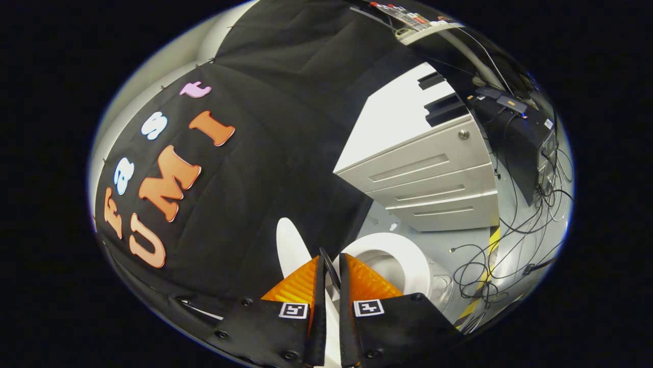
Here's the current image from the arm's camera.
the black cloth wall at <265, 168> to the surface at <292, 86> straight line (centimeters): 67
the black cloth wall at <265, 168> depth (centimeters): 91
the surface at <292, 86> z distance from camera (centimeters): 89
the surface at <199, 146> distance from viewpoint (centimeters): 71
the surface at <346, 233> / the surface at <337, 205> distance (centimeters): 26
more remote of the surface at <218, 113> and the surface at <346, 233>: surface at <346, 233>
